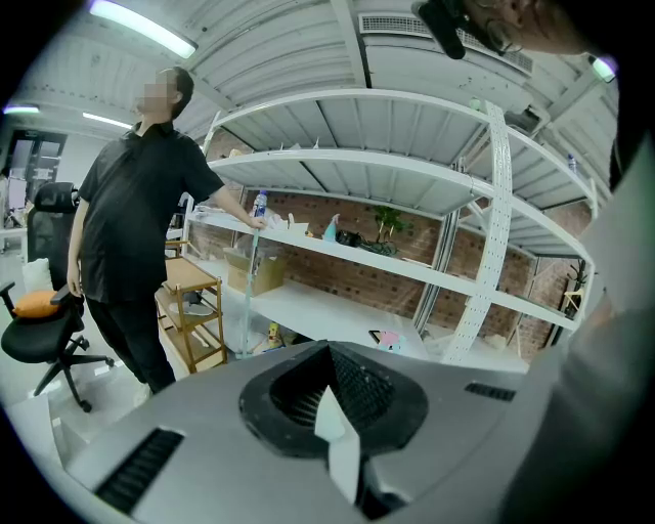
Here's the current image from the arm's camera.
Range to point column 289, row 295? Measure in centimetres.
It's 107.8 centimetres away.
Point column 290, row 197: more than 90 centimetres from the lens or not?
Yep
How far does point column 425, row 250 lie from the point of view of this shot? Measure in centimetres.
109.2 centimetres, roughly.
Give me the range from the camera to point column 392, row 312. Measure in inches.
47.6 inches from the camera.
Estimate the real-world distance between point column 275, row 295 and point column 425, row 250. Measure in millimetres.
Straight line: 1168 millimetres.
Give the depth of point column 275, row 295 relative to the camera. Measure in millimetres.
1017 millimetres.
